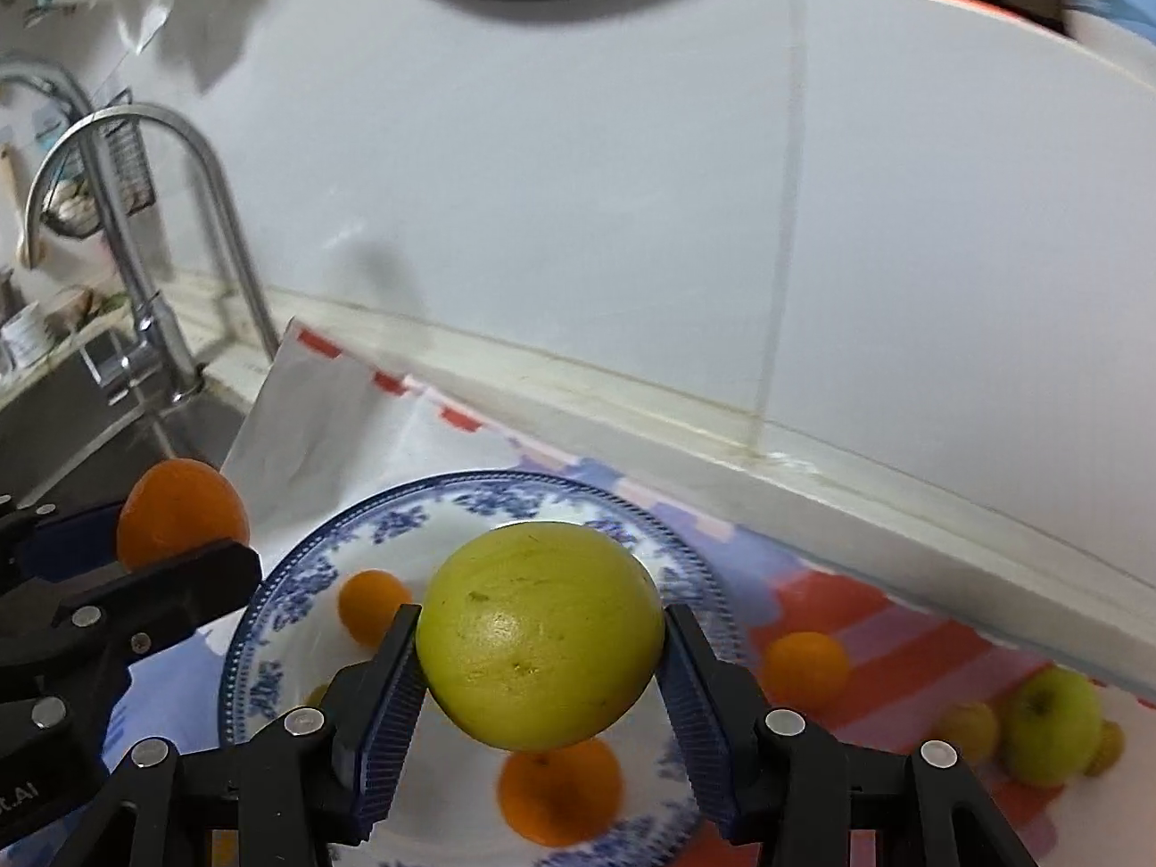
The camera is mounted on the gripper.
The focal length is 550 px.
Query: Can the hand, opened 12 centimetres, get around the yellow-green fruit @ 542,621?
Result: yes
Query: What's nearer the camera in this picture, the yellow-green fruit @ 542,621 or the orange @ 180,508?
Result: yellow-green fruit
